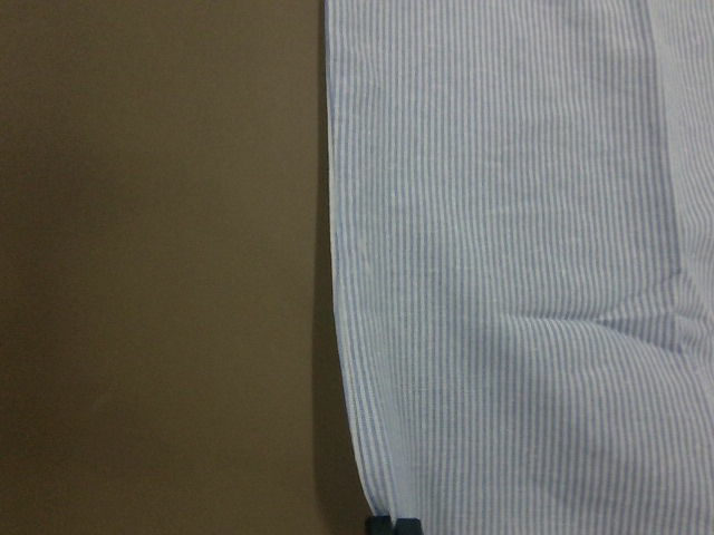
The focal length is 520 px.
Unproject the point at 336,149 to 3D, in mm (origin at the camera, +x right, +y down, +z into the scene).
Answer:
(-8, -43, 186)

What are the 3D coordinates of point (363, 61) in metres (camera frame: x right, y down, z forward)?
(0.002, -0.078, 0.193)

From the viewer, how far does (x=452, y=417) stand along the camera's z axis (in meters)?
0.17

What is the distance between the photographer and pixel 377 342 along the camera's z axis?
17.5 cm

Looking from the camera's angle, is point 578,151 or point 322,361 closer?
point 322,361

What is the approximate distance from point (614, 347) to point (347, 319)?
0.09 m

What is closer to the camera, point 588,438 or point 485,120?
point 588,438

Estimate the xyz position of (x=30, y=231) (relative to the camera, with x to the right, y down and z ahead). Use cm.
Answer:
(-10.7, -1.3, 17.0)

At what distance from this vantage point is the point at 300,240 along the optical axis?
18.0 centimetres

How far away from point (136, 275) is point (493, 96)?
0.473ft

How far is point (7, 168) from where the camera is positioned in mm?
172

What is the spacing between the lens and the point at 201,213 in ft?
0.58

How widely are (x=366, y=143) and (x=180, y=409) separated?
0.11 meters

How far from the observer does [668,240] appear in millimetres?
190

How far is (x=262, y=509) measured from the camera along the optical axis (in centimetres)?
16.3

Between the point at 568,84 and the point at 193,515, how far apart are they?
20.3cm

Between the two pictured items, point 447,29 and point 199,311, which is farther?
point 447,29

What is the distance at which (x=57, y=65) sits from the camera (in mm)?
181

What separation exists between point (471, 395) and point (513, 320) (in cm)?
3.0

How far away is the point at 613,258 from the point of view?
0.19 metres

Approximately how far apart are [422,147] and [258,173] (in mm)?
60
